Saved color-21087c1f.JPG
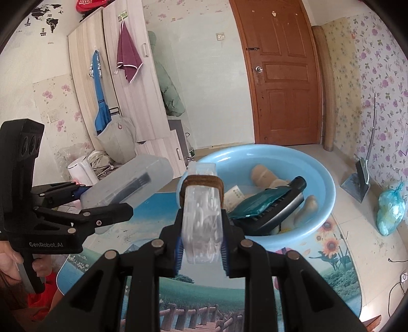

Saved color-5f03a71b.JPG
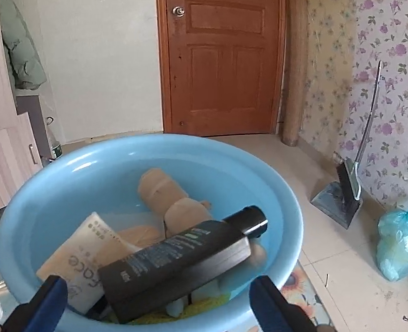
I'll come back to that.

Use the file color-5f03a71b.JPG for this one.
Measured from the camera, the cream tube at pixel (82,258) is 152 millimeters away.
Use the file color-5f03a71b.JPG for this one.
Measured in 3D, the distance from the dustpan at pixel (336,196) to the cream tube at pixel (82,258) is 1409 millimeters.
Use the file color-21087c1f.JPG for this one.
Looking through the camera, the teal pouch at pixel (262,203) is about 174 millimeters away.
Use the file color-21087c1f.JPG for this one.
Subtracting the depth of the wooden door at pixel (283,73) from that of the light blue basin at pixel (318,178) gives -993 millimeters.
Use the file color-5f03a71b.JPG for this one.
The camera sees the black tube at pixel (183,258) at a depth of 142 millimeters.
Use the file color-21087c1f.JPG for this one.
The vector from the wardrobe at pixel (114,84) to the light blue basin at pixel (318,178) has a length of 1145 millimeters.
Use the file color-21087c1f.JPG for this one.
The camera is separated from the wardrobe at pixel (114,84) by 804 millimeters.
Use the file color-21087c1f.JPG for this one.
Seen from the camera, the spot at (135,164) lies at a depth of 180 millimeters.
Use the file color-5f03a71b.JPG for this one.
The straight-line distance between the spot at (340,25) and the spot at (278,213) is 1544 millimeters.
